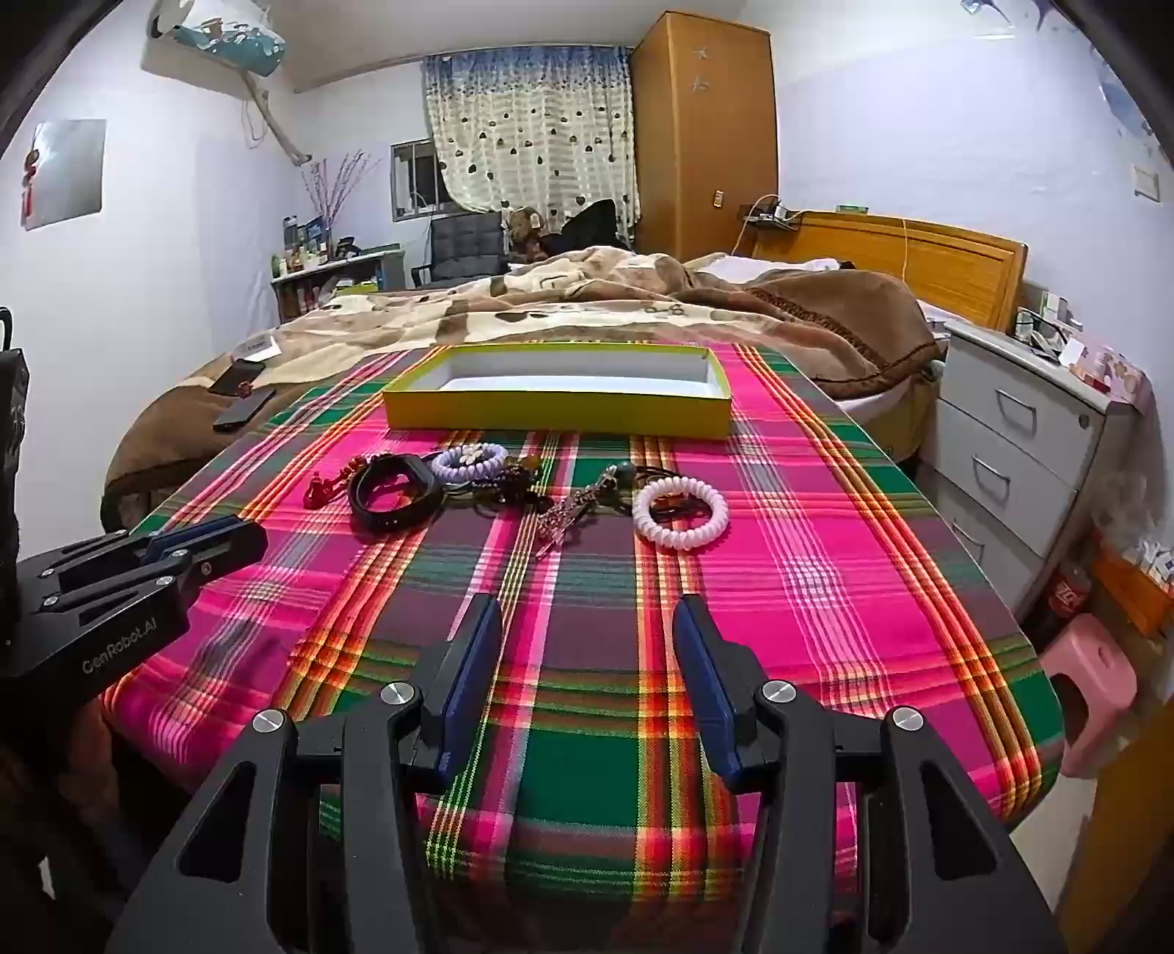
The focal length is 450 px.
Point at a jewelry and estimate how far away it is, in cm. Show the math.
Position in the image: (658, 534)
Opposite edges: (632, 513), (728, 513)
Span in the image = 728 - 632 = 96 px
Real span: about 5.2 cm
Distance from the camera = focal length * real span / span in the image = 450 * 5.2 / 96 = 24.4 cm
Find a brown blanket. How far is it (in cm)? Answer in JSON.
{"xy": [850, 329], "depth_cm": 80.4}
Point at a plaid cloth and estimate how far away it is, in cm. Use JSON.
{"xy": [585, 789], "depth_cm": 12.1}
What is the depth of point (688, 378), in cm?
44.4
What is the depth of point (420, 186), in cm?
224.8
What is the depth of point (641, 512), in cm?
23.6
